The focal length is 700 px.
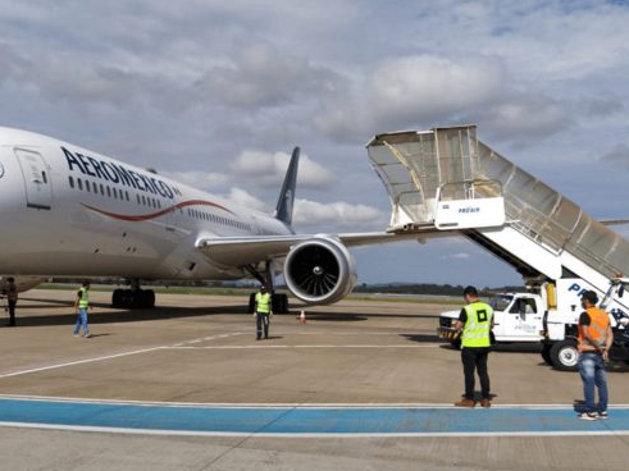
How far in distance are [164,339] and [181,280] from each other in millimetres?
10346

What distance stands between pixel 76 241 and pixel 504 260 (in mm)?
10588

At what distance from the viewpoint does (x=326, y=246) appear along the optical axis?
2228 cm

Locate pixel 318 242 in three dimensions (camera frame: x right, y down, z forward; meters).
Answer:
(0.11, 0.23, 22.39)

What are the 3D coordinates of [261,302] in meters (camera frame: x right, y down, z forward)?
(-1.22, 1.56, 16.18)

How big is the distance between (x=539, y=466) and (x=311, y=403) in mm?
3137

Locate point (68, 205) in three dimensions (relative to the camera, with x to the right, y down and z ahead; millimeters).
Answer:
(-6227, -762, 17393)

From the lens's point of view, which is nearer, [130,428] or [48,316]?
[130,428]

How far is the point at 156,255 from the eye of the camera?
2275 centimetres

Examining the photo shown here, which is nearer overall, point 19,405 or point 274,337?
point 19,405

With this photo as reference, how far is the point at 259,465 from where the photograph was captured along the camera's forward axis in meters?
5.19

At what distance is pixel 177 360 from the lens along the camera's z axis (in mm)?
11824

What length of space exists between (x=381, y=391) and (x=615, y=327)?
228 inches

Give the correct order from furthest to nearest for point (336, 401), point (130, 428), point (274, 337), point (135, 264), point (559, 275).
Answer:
1. point (135, 264)
2. point (274, 337)
3. point (559, 275)
4. point (336, 401)
5. point (130, 428)

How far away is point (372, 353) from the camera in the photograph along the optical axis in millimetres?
13896

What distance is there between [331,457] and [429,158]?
1073 cm

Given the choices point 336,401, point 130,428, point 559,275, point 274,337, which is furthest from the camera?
point 274,337

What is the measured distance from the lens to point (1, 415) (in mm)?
6741

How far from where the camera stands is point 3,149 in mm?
16032

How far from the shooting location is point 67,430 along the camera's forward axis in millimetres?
6135

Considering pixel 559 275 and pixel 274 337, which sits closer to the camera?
pixel 559 275

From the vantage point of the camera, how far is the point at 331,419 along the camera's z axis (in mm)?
7180

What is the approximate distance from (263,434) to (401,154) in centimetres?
1017
